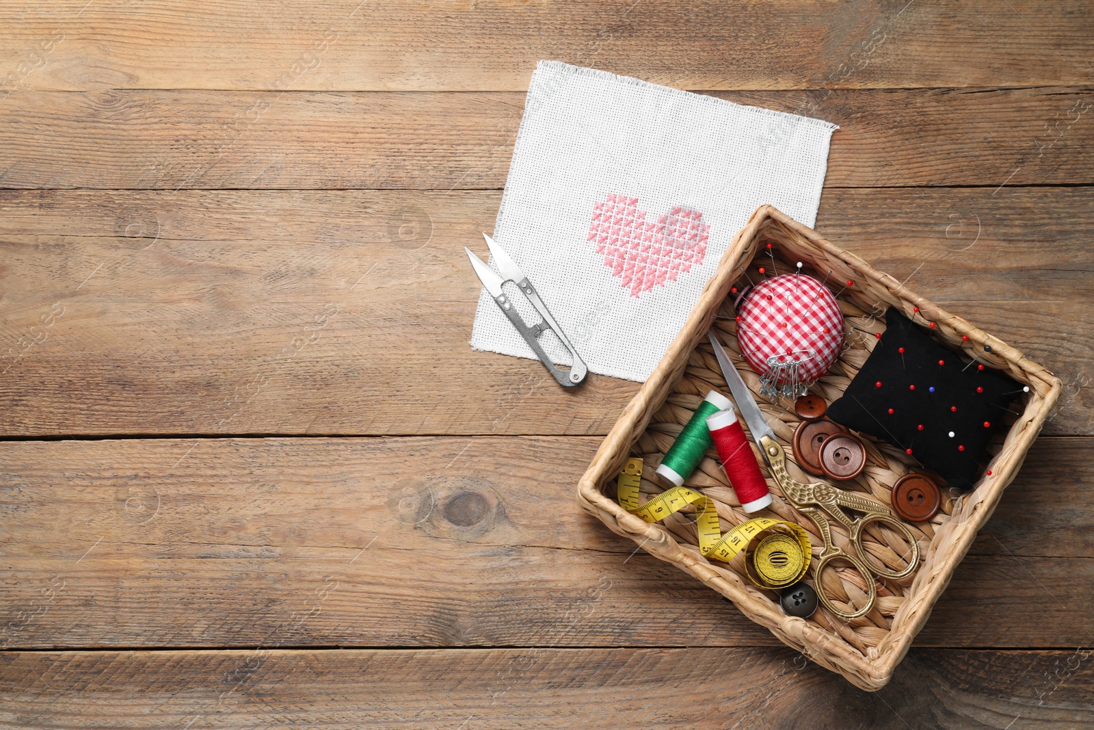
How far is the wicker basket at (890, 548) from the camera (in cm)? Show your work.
Edge pixels: (927, 299), (738, 610)
True size across the line of sight: about 21.8 cm
Apparent size = sqrt((927 - 738)^2 + (610 - 299)^2) = 364 px
Focal length: about 1480 px
Depth = focal length * true size / apparent size = 1480 * 21.8 / 364 = 88.6 cm
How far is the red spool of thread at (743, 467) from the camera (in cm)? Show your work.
Edge pixels: (717, 412), (759, 509)
True size across the line of sight: about 6.4 cm
Apparent size = sqrt((759 - 717)^2 + (509 - 412)^2) = 106 px
Depth = focal length * true size / apparent size = 1480 * 6.4 / 106 = 89.4 cm
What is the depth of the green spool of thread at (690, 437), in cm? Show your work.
Edge pixels: (724, 397), (668, 479)
True size across the line of sight: about 6.1 cm
Apparent size = sqrt((724 - 668)^2 + (479 - 397)^2) = 99 px
Depth = focal length * true size / apparent size = 1480 * 6.1 / 99 = 91.2 cm
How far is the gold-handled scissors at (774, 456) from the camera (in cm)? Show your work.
Edge pixels: (711, 340), (919, 553)
True size across the line of sight: about 18.0 cm
Apparent size = sqrt((919 - 711)^2 + (553 - 340)^2) = 298 px
Depth = focal length * true size / apparent size = 1480 * 18.0 / 298 = 89.4 cm
